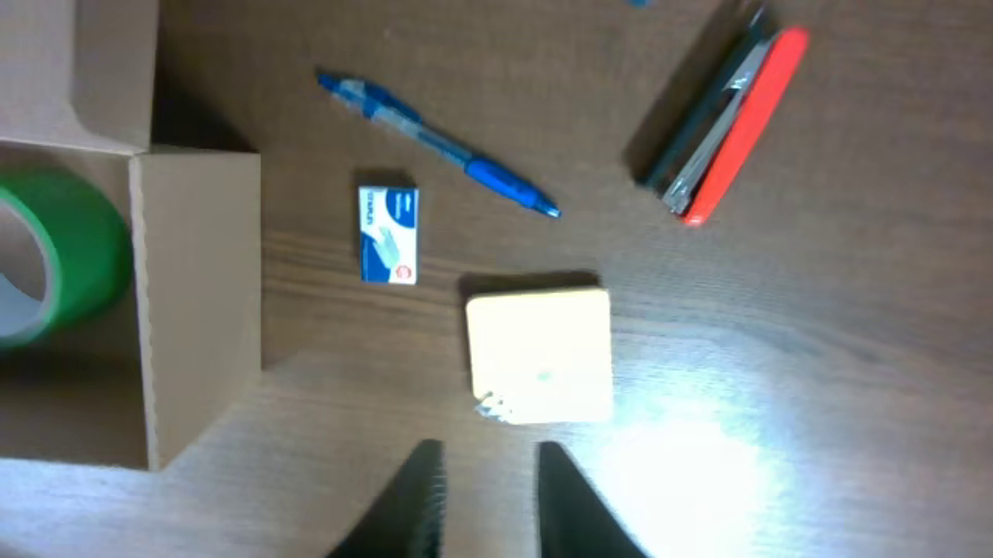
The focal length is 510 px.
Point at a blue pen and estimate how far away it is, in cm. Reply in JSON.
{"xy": [360, 93], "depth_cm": 26.1}
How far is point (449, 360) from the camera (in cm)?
30.7
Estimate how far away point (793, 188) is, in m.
0.279
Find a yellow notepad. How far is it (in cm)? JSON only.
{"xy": [539, 332], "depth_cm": 28.8}
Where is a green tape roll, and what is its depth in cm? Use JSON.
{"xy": [67, 214], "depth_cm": 25.3}
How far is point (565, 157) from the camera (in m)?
0.276
